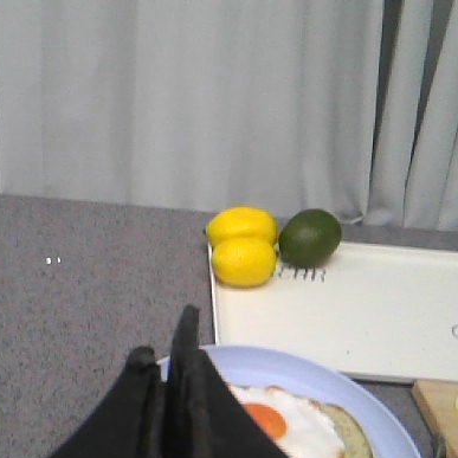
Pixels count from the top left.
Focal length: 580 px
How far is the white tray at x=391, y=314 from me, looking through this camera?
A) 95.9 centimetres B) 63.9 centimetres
B
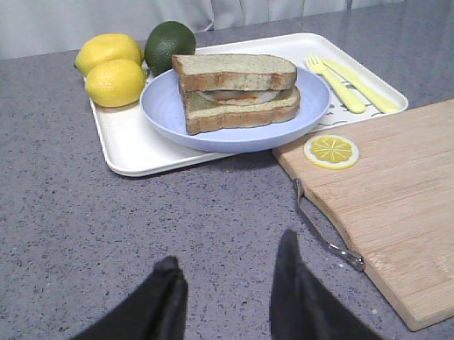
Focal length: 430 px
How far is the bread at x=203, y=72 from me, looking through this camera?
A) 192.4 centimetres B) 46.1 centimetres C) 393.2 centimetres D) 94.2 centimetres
B
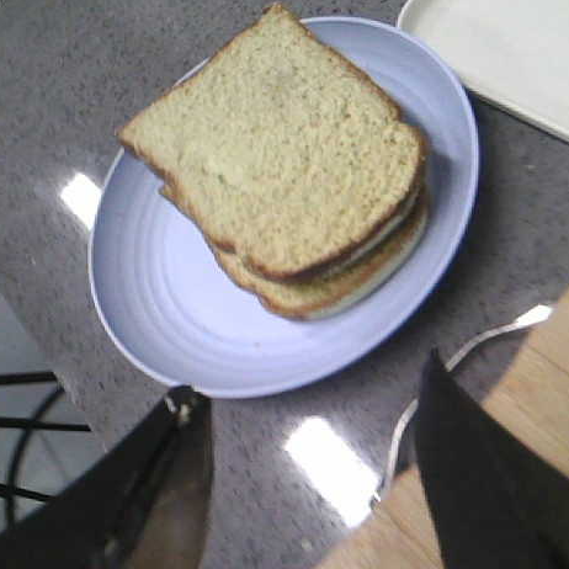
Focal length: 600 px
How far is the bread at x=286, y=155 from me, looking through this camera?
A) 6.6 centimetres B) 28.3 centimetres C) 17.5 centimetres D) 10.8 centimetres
B
